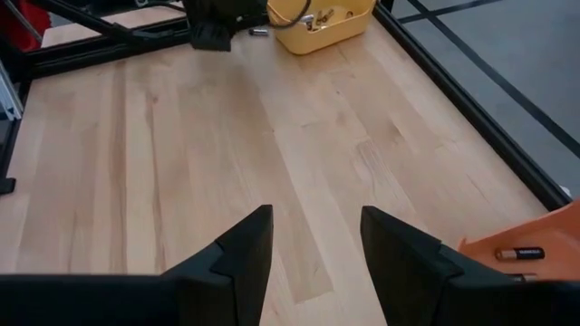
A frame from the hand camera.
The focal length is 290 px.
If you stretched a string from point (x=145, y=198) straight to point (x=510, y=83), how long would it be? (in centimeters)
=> 207.8 cm
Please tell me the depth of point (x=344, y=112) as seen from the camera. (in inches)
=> 19.2 in
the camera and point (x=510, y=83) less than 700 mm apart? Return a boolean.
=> false
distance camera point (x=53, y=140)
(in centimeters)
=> 49.0 cm
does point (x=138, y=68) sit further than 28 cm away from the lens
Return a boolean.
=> true
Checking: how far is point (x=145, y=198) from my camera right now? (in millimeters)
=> 418 mm
